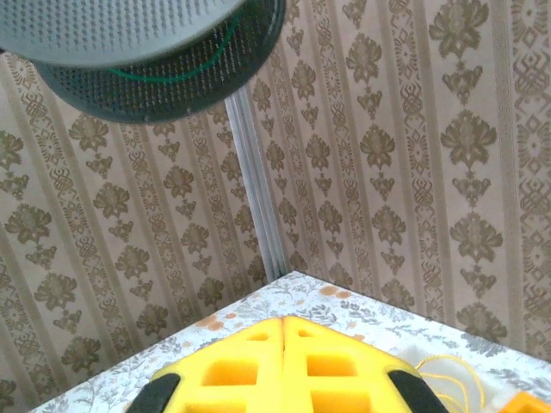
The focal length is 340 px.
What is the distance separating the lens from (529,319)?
428mm

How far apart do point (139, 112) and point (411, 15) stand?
1.254ft

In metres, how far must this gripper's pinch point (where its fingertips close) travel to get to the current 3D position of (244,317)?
0.629

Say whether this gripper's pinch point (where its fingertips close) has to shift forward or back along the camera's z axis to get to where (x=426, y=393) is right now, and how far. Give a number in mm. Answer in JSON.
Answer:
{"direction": "back", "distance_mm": 37}

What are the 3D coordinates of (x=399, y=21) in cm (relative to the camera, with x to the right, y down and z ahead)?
(16.2, -24.8, 44.5)

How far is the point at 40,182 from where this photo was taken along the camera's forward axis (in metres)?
0.597

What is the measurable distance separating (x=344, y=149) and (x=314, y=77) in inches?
5.46

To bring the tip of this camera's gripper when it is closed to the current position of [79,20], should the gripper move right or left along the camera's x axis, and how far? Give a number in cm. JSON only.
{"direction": "left", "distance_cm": 10.6}

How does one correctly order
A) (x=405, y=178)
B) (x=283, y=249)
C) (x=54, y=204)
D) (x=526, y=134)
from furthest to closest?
(x=283, y=249) → (x=54, y=204) → (x=405, y=178) → (x=526, y=134)

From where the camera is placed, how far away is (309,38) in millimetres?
579

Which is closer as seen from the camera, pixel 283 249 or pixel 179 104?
pixel 179 104

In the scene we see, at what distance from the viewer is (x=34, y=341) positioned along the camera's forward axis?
23.94 inches

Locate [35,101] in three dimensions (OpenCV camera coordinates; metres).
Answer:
(-0.426, -0.185, 0.584)

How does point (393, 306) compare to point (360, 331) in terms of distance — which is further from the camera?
point (393, 306)

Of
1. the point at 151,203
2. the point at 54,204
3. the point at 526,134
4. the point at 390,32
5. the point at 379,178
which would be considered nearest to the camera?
the point at 526,134

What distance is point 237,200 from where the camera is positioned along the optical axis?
826 mm

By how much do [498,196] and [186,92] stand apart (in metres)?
0.391

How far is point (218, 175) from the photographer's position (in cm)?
79.3

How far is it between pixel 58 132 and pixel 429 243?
0.668 m

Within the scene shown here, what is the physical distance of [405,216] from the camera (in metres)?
0.537

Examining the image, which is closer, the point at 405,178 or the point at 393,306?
the point at 405,178

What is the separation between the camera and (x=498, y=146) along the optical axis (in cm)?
39.7

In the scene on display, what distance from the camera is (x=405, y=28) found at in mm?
442

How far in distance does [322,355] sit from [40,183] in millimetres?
687

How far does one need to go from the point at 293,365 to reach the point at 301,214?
0.696 m

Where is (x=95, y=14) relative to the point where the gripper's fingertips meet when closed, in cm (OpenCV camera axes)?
(-9.8, -13.7, 8.2)

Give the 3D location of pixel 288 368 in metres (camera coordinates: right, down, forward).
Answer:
(0.002, 0.031, 0.064)
